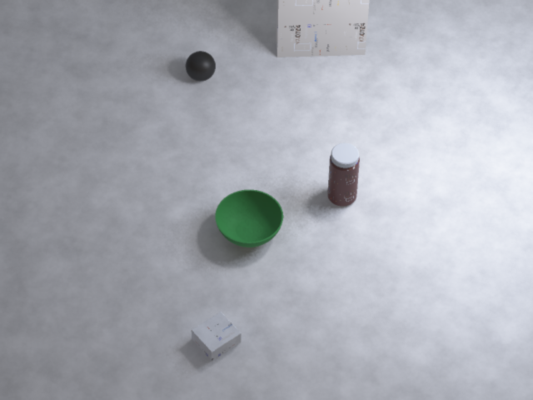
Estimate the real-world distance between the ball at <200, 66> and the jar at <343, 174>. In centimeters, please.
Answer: Looks like 46cm.
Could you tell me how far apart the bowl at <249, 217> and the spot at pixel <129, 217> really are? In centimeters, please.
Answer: Close to 25cm.
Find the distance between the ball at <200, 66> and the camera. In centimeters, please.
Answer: Around 391cm.
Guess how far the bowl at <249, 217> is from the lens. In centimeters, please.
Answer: Somewhere near 372cm.
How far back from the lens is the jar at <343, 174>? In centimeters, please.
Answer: 365cm from the camera.
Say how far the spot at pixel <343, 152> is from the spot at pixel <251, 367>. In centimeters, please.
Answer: Close to 49cm.
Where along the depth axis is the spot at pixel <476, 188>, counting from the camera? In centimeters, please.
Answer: 378cm, roughly.
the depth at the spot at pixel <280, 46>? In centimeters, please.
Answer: I'd estimate 398cm.
